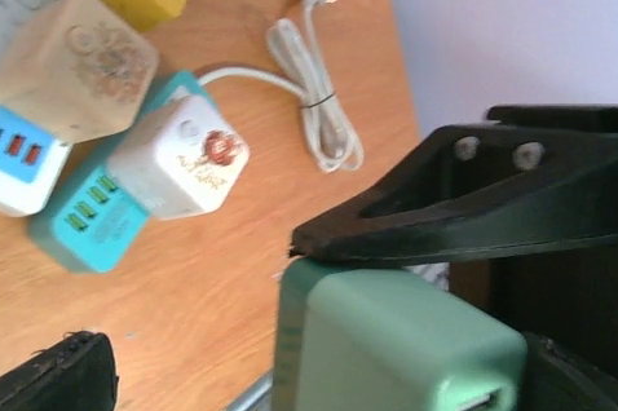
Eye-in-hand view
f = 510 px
Which direction would be a mistaken instruction for sliding from the teal strip over to the green plug in this image, left or right?
Answer: left
If something moved straight from the lens to each object at the same pace, which trip, to the teal strip or the green plug, would be slower?
Answer: the teal strip
If I push the white patterned cube at pixel column 182, row 162 from its right side, will it move toward the centre or away from the centre of the photo?
Answer: away from the centre
From the camera's view, to catch the white patterned cube at pixel column 182, row 162 before it topples sideways into the green plug, put the support on its right or left side?
Answer: right
If a torch held at the camera lights two identical objects, which ends up lit more weakly, the green plug or the white patterned cube at pixel column 182, row 162?
Answer: the white patterned cube
Would the teal strip be on the left or right hand side of a person looking over the camera's shoulder?
Answer: left
